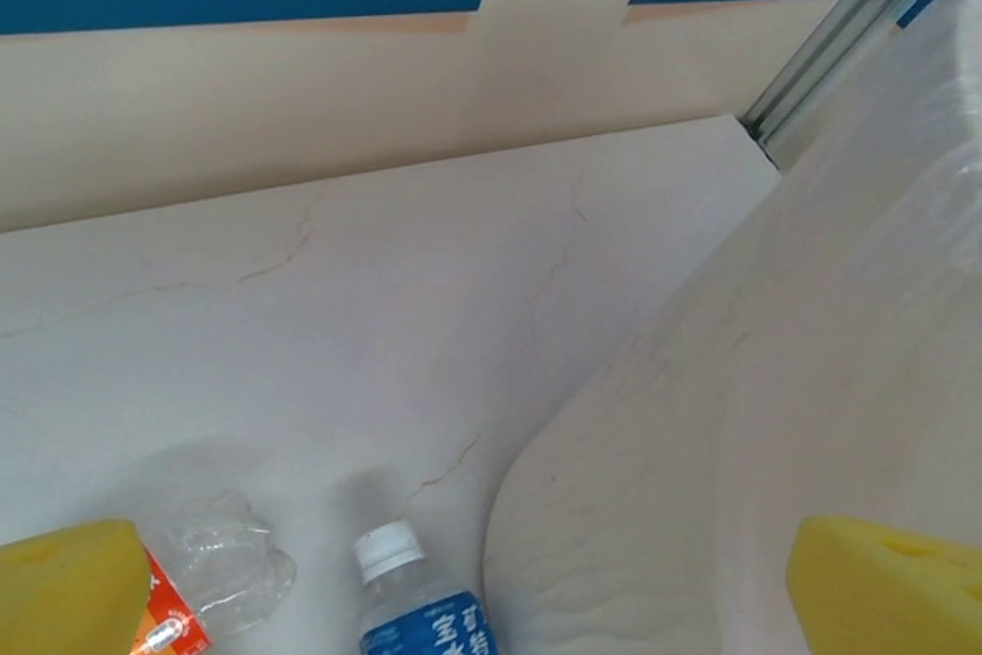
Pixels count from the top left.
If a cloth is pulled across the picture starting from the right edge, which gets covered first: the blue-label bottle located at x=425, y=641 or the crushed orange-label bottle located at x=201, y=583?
the blue-label bottle
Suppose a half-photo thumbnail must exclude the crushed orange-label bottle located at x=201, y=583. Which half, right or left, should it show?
right
